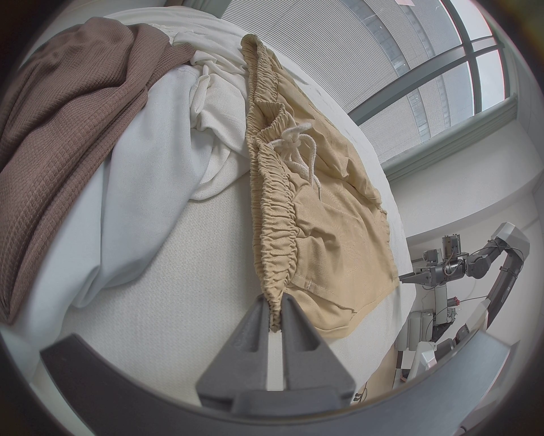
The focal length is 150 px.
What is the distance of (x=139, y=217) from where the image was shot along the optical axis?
0.061m

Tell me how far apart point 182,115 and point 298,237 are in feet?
0.417

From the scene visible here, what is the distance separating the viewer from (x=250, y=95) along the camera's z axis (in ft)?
0.390

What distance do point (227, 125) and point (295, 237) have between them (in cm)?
10.5

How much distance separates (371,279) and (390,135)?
1.713 meters

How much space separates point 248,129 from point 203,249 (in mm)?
103

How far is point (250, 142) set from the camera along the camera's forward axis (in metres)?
0.112

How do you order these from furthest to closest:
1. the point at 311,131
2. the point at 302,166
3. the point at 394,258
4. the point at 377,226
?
the point at 394,258
the point at 377,226
the point at 311,131
the point at 302,166

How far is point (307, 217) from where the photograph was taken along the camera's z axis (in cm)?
11.0

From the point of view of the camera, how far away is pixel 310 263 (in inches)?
4.20

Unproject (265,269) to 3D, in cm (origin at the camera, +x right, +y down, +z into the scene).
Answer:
(-0.3, 2.9, 8.3)

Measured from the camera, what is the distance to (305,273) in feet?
0.334

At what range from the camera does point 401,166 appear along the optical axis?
1.316 metres

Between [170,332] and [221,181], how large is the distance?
0.367 feet

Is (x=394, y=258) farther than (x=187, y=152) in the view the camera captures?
Yes

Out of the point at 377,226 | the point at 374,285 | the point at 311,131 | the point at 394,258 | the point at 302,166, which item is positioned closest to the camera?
the point at 302,166

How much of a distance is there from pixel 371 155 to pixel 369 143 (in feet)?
1.668

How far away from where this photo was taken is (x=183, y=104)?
85 mm

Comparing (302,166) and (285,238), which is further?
(302,166)

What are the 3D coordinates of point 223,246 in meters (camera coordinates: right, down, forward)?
(-0.035, 0.020, 0.103)

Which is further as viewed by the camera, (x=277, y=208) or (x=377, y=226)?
(x=377, y=226)

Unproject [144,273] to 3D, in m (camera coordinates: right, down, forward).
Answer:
(-0.074, 0.032, 0.066)

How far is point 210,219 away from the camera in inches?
4.10
